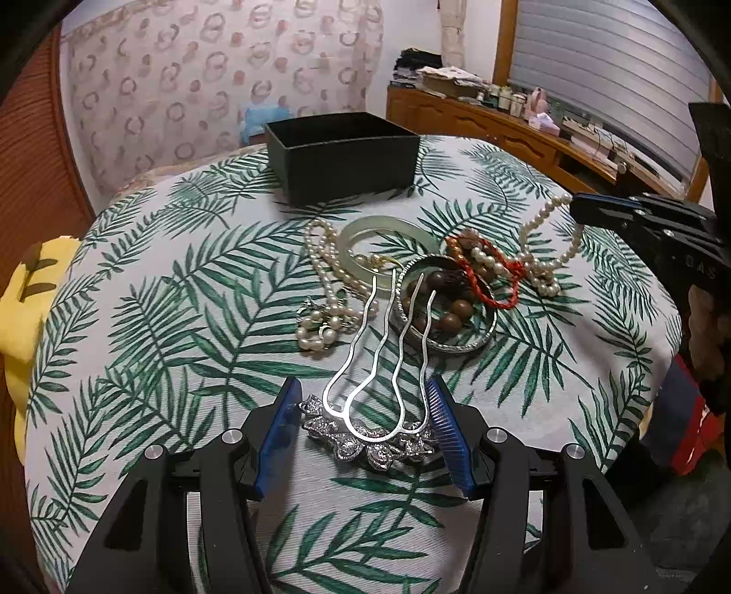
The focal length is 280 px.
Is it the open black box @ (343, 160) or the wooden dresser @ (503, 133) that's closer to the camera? That would be the open black box.
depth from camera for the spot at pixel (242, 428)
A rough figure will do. I'd say 8 centimeters.
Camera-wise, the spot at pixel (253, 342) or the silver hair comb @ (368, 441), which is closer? The silver hair comb @ (368, 441), by the look of it.
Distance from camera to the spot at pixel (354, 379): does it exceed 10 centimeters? yes
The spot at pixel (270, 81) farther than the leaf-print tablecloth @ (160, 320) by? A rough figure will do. About 125 centimeters further away.
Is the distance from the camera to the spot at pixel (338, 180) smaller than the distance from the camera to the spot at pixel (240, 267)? no
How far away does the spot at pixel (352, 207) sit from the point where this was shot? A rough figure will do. About 23 centimeters.
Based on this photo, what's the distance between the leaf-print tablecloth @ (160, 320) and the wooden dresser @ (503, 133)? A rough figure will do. Looks like 161 centimeters.
